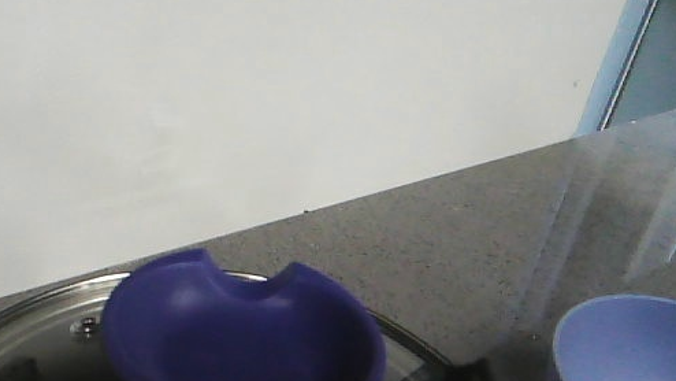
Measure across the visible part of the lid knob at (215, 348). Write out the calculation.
True size ≈ 5.9 cm
Opposite edges: (102, 332), (383, 374)
Apparent size = √((383 − 102)² + (374 − 332)²) = 284 px
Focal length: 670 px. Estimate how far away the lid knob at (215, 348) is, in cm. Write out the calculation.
Distance from the camera = focal length × true size ÷ apparent size = 670 × 5.9 ÷ 284 = 13.9 cm
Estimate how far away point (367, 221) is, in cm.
54.6
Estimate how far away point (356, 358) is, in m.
0.147
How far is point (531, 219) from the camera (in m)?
0.571
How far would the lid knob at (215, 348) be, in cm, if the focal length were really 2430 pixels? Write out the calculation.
Distance from the camera = focal length × true size ÷ apparent size = 2430 × 5.9 ÷ 284 = 50.5 cm
